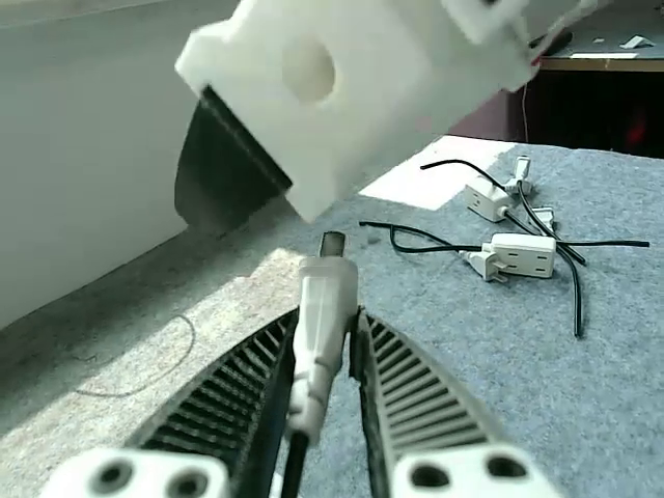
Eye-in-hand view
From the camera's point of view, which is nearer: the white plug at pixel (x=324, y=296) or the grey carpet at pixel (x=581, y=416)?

The white plug.

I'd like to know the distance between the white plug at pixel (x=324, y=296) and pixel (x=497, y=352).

27.1 centimeters.

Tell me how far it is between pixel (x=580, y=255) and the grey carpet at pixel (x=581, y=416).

19.9 centimeters.

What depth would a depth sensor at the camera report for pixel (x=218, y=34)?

9.4 centimeters.

